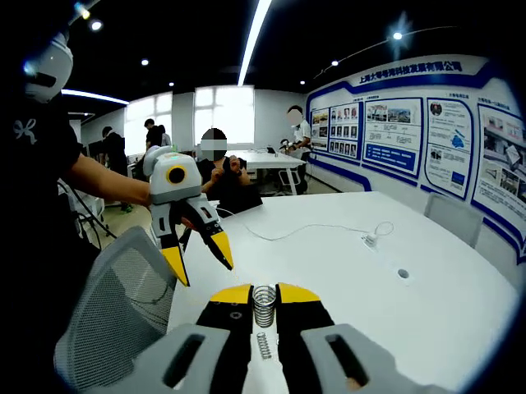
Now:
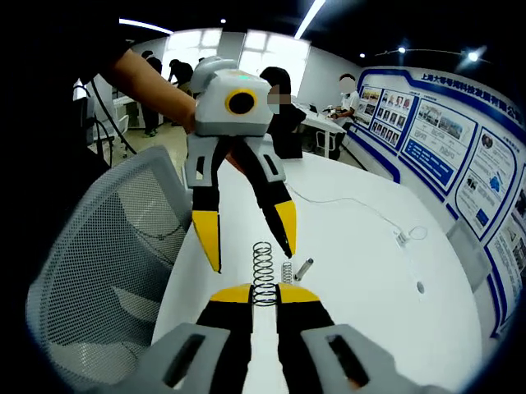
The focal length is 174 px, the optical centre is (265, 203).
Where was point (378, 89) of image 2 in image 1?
[325, 110]
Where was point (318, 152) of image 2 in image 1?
[286, 189]
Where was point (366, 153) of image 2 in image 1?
[332, 173]
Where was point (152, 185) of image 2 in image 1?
[138, 260]
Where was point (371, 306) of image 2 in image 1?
[350, 308]
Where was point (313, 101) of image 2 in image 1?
[269, 142]
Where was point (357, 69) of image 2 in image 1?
[302, 97]
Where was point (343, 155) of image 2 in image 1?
[311, 184]
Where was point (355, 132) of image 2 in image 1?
[316, 158]
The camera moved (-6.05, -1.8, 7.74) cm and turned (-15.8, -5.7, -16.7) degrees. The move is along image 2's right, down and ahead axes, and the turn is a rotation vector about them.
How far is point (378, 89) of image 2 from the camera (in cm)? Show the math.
Same point in image 1: (325, 110)
Lens distortion: too large to triangulate
Estimated depth ≈ 254.7 cm
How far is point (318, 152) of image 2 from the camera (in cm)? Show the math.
Same point in image 1: (286, 189)
Lens distortion: small
With the camera's turn undone = (286, 189) rotated by (15.8, 5.7, 16.7) degrees = (316, 148)
Disparity in y = 148 − 152 = -4 px, too small to triangulate
Estimated depth ≈ 254.4 cm
